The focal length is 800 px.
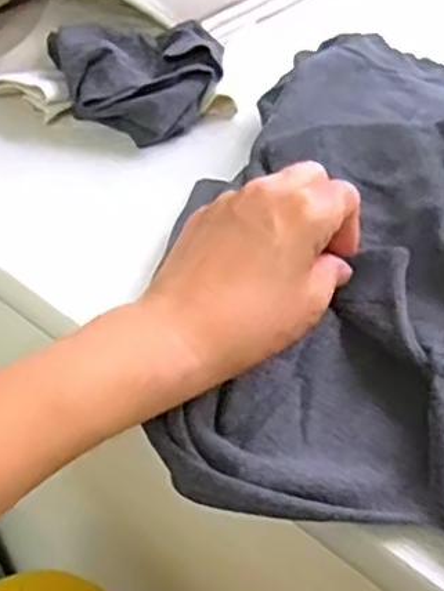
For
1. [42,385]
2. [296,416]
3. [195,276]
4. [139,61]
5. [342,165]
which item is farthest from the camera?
[139,61]

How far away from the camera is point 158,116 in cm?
52.7

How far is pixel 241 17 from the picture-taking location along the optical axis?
0.644 meters

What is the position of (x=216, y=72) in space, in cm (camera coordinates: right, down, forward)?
(-0.4, -15.5, 55.5)

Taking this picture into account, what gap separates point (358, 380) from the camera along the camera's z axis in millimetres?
403

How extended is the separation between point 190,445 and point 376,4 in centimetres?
50.2

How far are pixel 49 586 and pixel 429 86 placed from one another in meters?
0.431

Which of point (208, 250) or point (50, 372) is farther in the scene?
point (208, 250)

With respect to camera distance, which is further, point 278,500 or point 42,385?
point 278,500

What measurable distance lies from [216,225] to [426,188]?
0.139 m

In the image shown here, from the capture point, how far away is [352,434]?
1.266 ft

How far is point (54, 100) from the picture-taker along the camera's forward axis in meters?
0.541

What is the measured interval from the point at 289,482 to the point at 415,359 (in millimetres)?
87

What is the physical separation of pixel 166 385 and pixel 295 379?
94 millimetres

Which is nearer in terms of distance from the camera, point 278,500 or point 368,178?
point 278,500

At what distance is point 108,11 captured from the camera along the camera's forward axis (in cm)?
68.5

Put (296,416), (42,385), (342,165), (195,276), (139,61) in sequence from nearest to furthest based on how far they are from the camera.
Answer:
(42,385) < (195,276) < (296,416) < (342,165) < (139,61)

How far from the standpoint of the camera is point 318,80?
1.659 feet

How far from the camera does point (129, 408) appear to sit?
0.323 metres

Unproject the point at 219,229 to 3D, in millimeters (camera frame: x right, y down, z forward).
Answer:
(-1, -30, 361)

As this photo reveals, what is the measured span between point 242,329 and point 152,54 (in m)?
0.331

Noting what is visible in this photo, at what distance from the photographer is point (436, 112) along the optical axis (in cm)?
49.1

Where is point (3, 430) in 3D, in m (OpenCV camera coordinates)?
(-0.083, 0.051, 0.304)
